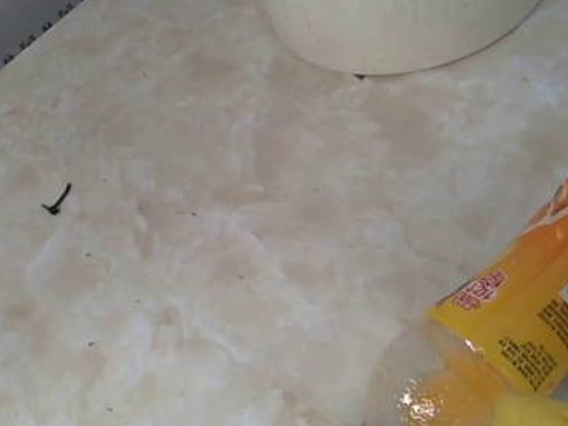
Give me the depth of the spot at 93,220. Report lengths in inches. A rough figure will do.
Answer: About 17 inches
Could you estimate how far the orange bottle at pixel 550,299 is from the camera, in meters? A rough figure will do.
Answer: About 0.27 meters
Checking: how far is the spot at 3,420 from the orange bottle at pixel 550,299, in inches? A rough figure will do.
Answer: About 12 inches
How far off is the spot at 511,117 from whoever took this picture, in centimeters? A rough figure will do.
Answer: About 40 centimeters
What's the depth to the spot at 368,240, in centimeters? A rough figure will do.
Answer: About 37 centimeters
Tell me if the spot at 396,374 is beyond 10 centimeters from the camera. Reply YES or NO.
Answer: YES
